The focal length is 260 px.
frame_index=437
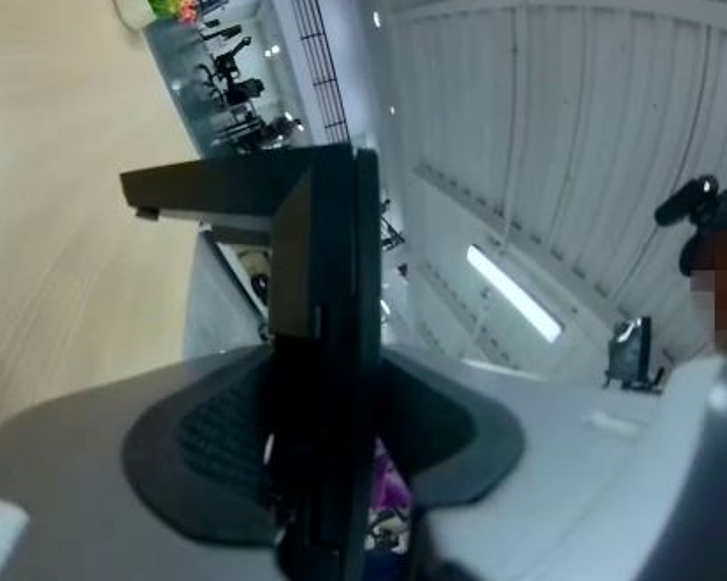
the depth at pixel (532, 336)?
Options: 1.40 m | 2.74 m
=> 2.74 m
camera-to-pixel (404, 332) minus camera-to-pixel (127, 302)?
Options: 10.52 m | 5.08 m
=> 5.08 m
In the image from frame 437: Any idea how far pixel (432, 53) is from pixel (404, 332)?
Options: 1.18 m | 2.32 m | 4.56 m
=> 4.56 m
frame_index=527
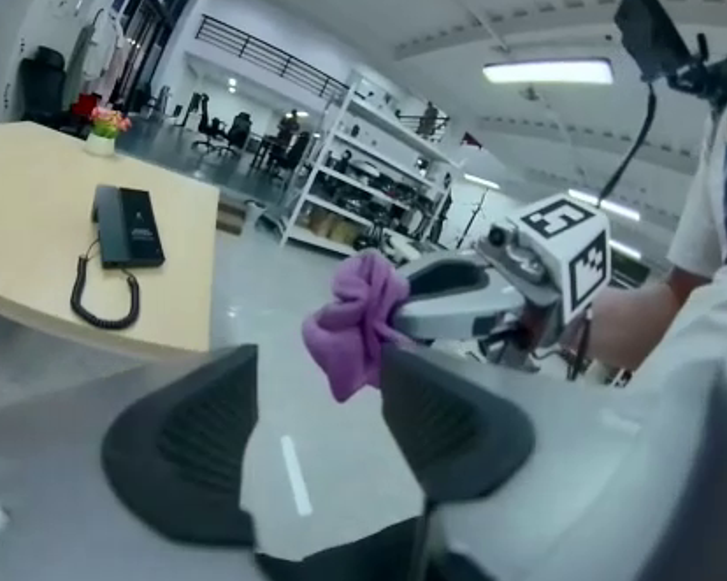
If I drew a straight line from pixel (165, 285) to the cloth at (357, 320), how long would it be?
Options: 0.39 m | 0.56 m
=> 0.39 m
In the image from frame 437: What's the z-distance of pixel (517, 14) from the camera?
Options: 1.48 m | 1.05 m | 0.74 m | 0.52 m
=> 1.05 m
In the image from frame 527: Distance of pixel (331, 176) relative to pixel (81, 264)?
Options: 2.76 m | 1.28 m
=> 2.76 m
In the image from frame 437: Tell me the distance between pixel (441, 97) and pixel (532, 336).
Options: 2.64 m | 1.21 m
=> 2.64 m
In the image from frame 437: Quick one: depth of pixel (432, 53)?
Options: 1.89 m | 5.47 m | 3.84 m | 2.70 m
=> 1.89 m
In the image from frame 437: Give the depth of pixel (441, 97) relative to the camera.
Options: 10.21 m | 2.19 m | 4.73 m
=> 2.19 m
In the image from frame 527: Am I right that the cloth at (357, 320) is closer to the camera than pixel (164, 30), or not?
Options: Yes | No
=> Yes
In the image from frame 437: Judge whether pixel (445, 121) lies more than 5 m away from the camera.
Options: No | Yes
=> No
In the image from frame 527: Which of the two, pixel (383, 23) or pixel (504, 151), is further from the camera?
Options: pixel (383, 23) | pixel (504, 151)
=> pixel (504, 151)
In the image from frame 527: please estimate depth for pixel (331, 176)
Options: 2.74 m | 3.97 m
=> 2.74 m
